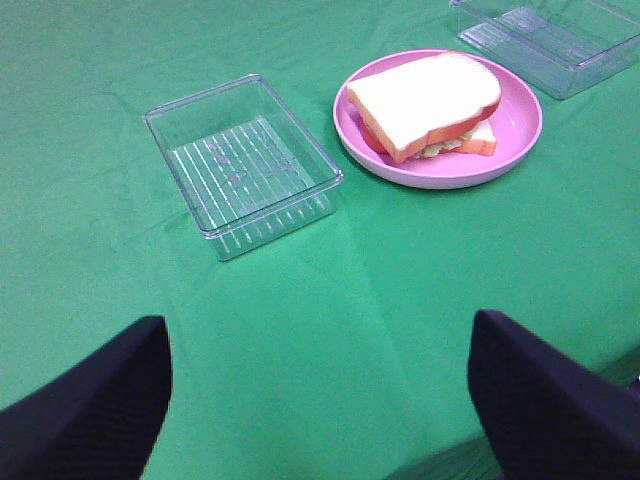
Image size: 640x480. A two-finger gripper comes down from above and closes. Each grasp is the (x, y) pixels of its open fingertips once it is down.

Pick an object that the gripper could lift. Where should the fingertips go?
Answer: [[268, 146], [315, 126]]

